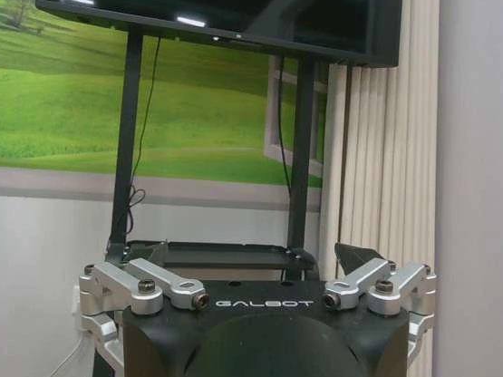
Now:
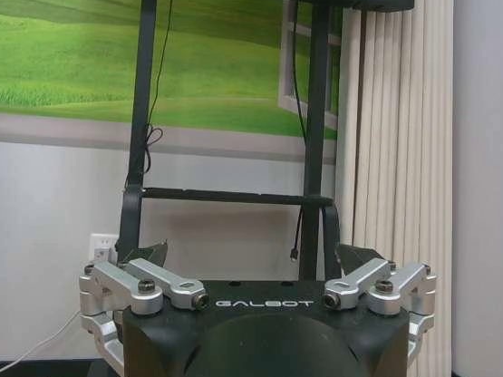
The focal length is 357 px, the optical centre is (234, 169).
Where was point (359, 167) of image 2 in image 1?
[342, 221]
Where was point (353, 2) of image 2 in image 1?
[337, 60]
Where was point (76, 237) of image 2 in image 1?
[59, 289]
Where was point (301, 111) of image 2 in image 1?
[285, 160]
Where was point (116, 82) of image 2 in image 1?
[101, 132]
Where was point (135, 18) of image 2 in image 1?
[120, 68]
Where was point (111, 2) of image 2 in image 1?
[97, 52]
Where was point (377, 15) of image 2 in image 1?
[362, 71]
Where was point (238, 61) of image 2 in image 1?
[224, 110]
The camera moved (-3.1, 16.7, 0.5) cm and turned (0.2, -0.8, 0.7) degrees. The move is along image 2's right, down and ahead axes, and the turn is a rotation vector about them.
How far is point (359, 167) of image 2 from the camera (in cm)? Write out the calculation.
In image 1: (342, 221)
Lens distortion: small
With the camera's turn undone = (342, 221) rotated by (-0.2, 0.8, -0.7) degrees = (348, 221)
Parallax in y = 221 - 167 = 54 px
Pixels from centre = 221 - 169 = 52 px
Depth = (focal length × move down - pixels from centre × move ahead) / parallax = (357 × 16.7 - 52 × 0.5) / 54 = (5961.9 - 26) / 54 = 5935.9 / 54 = 109.9 cm
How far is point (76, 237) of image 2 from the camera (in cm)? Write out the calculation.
In image 1: (59, 289)
Lens distortion: small
With the camera's turn undone = (59, 289) rotated by (-0.2, 0.8, -0.7) degrees = (66, 292)
Parallax in y = 292 - 237 = 55 px
Pixels from centre = 292 - 169 = 123 px
Depth = (focal length × move down - pixels from centre × move ahead) / parallax = (357 × 16.7 - 123 × 0.5) / 55 = (5961.9 - 61.5) / 55 = 5900.4 / 55 = 107.3 cm
